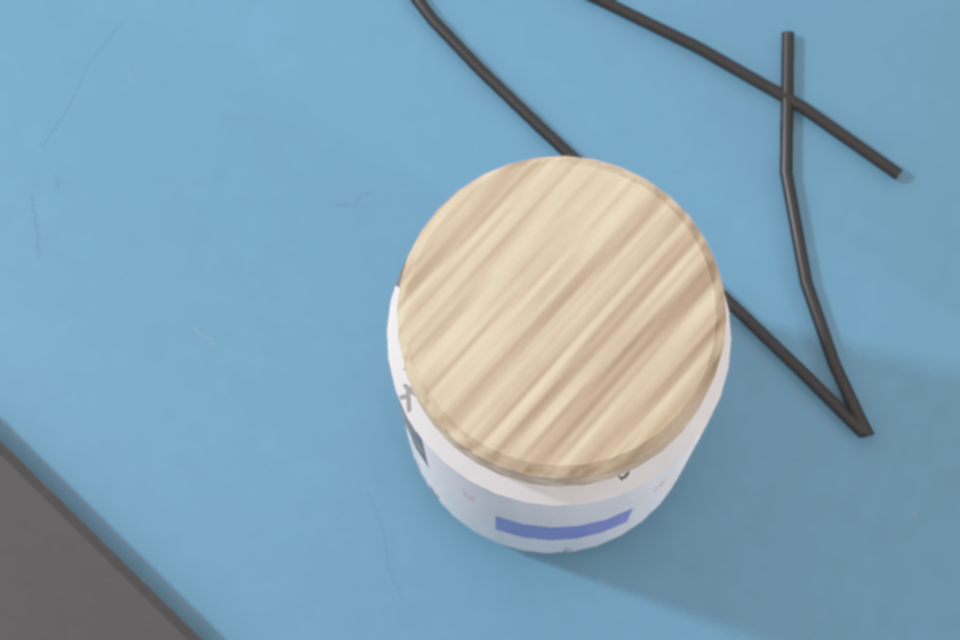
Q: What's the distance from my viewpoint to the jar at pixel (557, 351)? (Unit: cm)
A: 40.6
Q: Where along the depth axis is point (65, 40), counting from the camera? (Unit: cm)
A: 53.5
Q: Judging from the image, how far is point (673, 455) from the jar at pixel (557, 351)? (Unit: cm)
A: 3.3
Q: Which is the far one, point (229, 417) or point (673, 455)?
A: point (229, 417)
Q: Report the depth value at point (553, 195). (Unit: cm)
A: 41.2
